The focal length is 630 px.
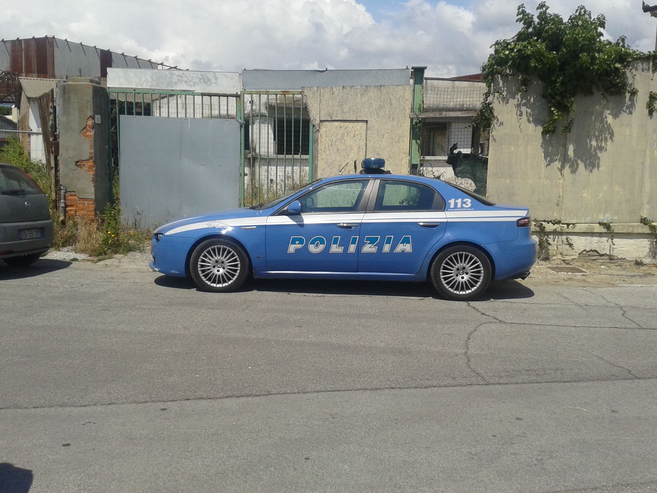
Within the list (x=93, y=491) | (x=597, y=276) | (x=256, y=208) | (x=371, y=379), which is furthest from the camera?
(x=597, y=276)

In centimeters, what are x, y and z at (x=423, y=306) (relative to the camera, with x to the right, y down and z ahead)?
(112, 71, 740)

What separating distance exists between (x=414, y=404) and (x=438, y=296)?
3632 millimetres

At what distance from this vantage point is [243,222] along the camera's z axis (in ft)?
25.3

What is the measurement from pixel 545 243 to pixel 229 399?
24.7ft

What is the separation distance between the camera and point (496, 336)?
20.4ft

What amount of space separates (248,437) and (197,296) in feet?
12.8

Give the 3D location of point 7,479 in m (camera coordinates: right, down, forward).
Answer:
(-1.72, 1.24, 3.35)

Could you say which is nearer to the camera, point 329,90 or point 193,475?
point 193,475

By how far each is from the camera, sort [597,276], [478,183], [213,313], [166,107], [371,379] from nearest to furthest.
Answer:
[371,379], [213,313], [597,276], [478,183], [166,107]

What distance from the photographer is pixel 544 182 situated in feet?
34.8

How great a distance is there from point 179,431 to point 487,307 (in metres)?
4.52

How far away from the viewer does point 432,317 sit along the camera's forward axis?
6.88 metres

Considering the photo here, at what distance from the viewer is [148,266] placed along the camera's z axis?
30.2ft

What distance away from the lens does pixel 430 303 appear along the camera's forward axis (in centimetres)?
759

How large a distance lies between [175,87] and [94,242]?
13831mm

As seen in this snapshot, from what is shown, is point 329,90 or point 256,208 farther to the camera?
point 329,90

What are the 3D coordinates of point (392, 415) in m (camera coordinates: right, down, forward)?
(0.43, 1.14, 4.24)

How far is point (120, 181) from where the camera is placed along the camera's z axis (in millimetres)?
11734

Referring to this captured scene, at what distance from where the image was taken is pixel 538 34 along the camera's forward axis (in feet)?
33.3

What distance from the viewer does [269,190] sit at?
12055 millimetres

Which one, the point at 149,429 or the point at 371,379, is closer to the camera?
the point at 149,429

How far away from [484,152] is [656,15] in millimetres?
4680
